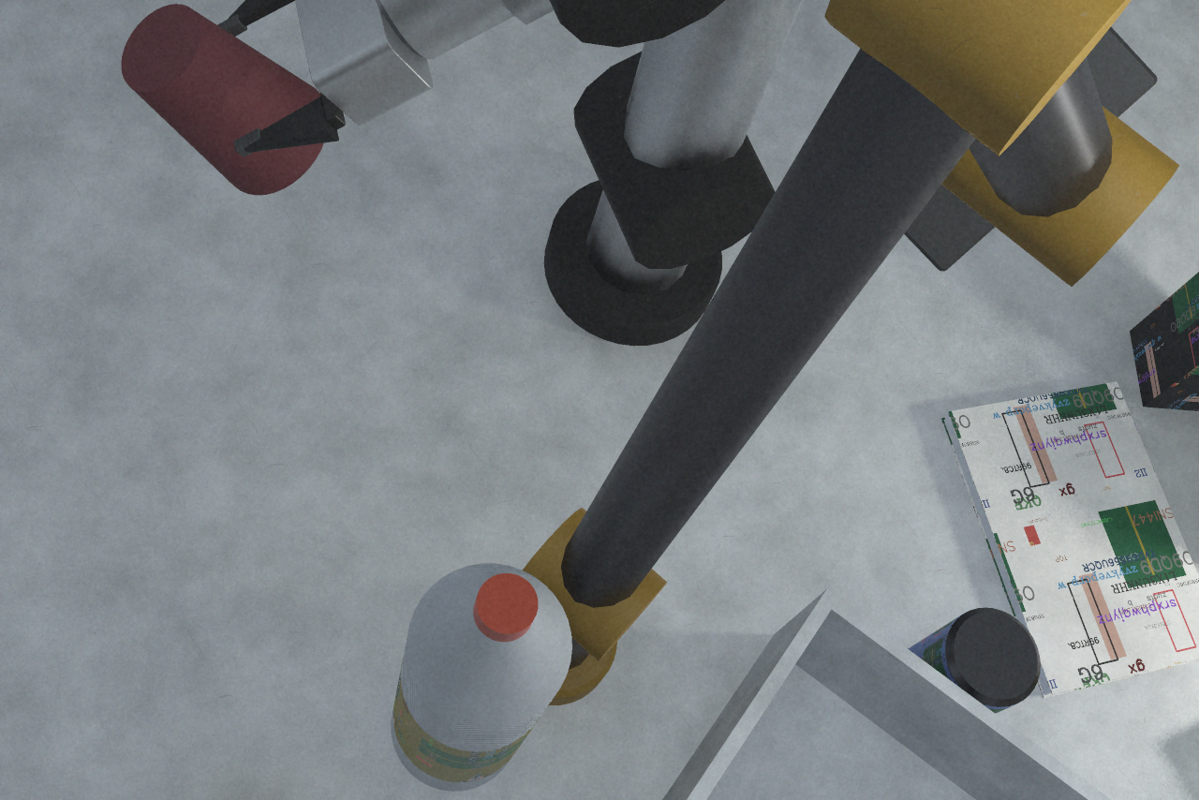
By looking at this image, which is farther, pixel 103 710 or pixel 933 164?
pixel 103 710

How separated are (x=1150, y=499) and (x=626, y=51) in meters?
0.576

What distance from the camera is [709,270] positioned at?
3.537 ft

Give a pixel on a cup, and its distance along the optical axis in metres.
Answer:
(217,95), 0.673 metres

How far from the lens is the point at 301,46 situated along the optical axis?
1.138 metres

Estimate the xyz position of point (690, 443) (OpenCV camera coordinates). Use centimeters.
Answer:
(4.1, 2.0, 61.9)

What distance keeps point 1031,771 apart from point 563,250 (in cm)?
50.3

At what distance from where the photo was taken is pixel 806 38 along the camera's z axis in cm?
123.7

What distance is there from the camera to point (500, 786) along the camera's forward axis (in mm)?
924

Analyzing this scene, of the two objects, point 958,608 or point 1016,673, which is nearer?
point 1016,673

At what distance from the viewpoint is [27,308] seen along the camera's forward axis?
1.003 metres

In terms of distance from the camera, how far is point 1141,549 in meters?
1.068

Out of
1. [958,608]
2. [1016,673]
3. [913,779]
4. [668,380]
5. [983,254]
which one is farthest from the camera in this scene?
[983,254]

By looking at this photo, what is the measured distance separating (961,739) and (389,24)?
0.593 metres

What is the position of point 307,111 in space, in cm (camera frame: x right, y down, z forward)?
(-14.3, -14.2, 67.2)

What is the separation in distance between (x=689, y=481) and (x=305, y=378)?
1.502 ft

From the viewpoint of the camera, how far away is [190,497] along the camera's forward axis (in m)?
0.967

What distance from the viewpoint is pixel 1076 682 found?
39.88 inches
